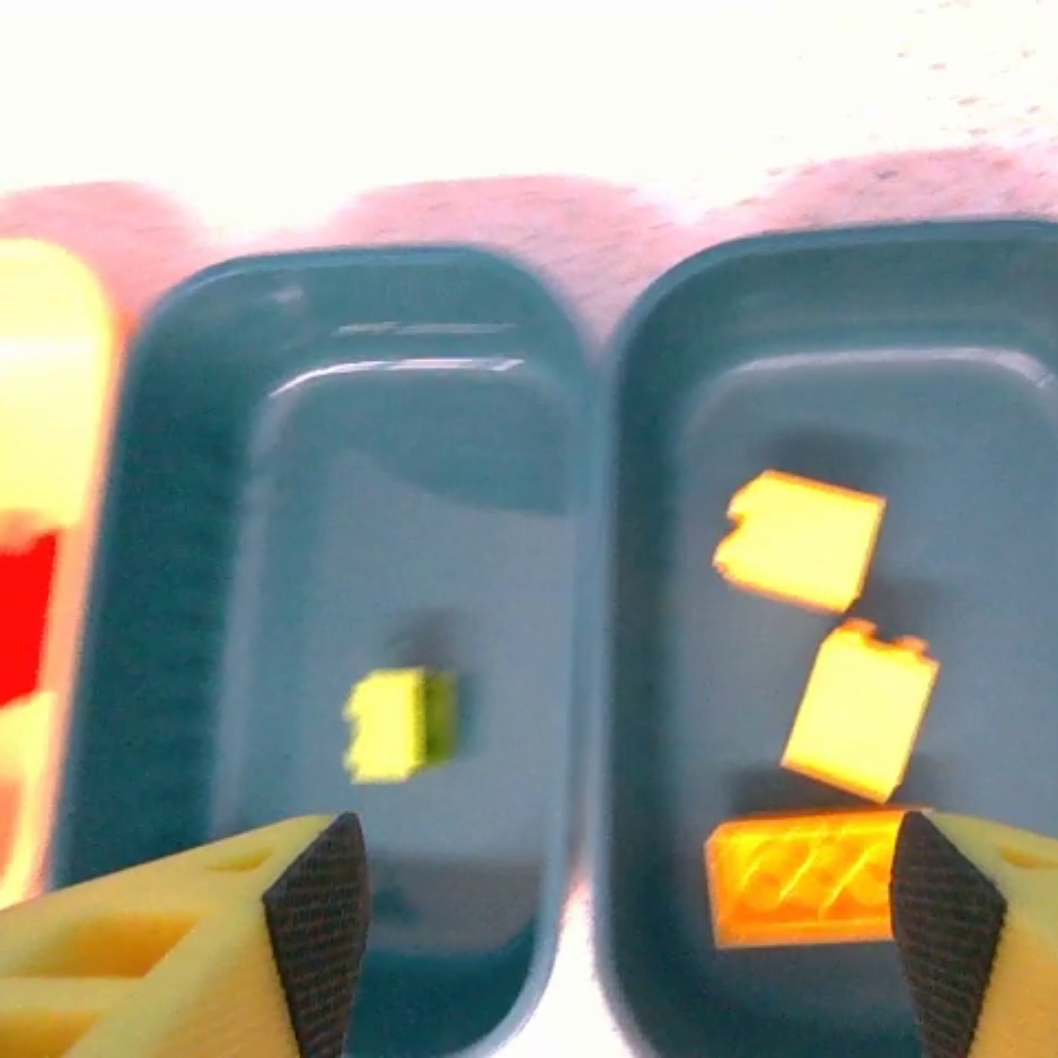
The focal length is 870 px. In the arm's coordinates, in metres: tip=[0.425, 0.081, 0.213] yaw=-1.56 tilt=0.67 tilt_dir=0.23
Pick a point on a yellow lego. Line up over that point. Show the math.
Yellow lego: pixel (869, 688)
Going straight down, the gripper lands at: (729, 754)
Offset right in the picture: about 0.043 m
Offset up in the picture: about 0.021 m
Picture right, in the arm's axes = (cos(yaw), sin(yaw)) = (cos(-1.56), sin(-1.56)) = (0.011, -1.000)
Picture up, in the arm's axes = (-sin(yaw), cos(yaw)) = (1.000, 0.011)
Move = offset right * picture right + offset up * picture up = 0.043 * (0.011, -1.000) + 0.021 * (1.000, 0.011) = (0.021, -0.043) m
Goal = tip + move = (0.425, 0.081) + (0.021, -0.043) = (0.446, 0.038) m
Distance to move = sqrt(0.021^2 + (-0.043)^2) = 0.048 m
Lined up before moving (within 0.02 m)? 0.048 >= 0.02, so no
